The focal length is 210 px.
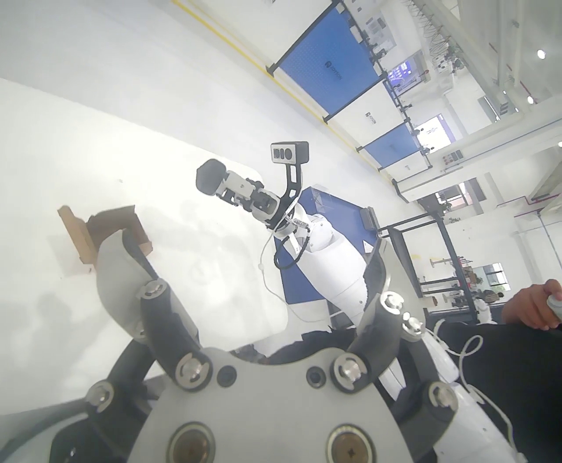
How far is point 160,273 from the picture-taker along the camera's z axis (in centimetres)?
46.2

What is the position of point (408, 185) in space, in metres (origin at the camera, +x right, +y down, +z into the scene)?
(3.915, -1.340, 5.967)

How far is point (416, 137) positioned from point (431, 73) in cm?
137.5

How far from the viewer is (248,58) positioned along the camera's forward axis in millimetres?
2663

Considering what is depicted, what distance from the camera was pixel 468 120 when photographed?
4.723 metres

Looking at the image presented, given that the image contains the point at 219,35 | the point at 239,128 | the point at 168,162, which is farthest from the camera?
the point at 219,35

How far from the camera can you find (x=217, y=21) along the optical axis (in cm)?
232.2

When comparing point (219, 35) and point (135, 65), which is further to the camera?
point (219, 35)

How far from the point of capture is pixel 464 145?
4793 millimetres

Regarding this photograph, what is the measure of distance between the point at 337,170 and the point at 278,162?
3594 mm

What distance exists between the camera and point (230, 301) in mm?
566

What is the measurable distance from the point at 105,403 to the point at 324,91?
4.218 metres

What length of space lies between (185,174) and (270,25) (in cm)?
299.7

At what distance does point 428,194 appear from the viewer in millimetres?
5845

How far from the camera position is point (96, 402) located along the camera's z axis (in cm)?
5.8

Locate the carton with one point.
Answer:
(75, 236)

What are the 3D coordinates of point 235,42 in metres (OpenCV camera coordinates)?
(-0.476, -2.398, 2.536)

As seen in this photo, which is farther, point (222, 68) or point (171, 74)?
point (222, 68)
